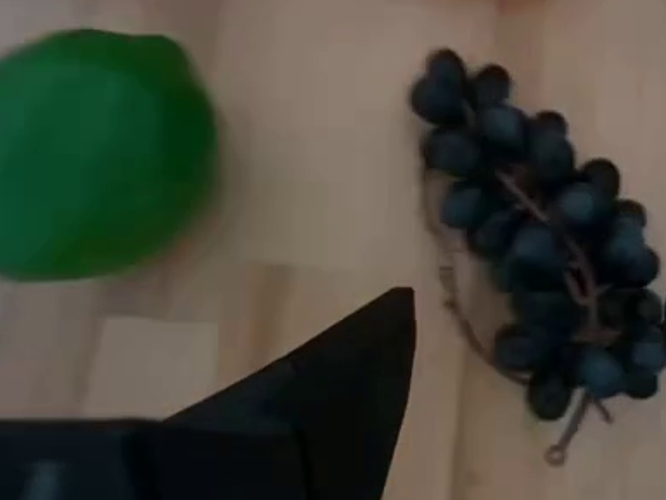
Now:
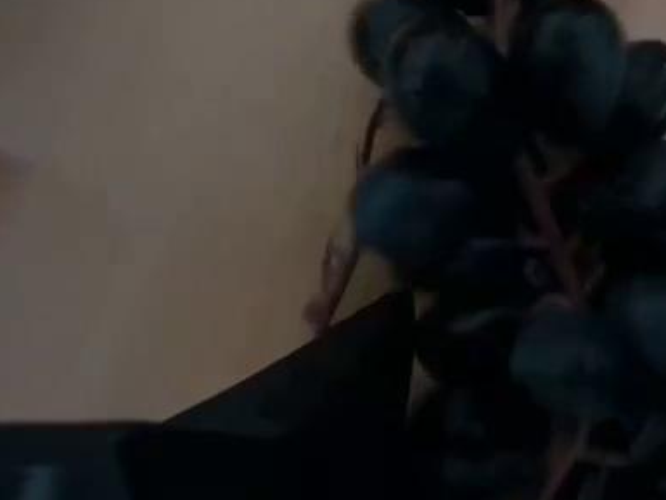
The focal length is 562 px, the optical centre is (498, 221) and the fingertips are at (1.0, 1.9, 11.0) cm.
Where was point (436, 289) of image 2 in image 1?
[490, 255]
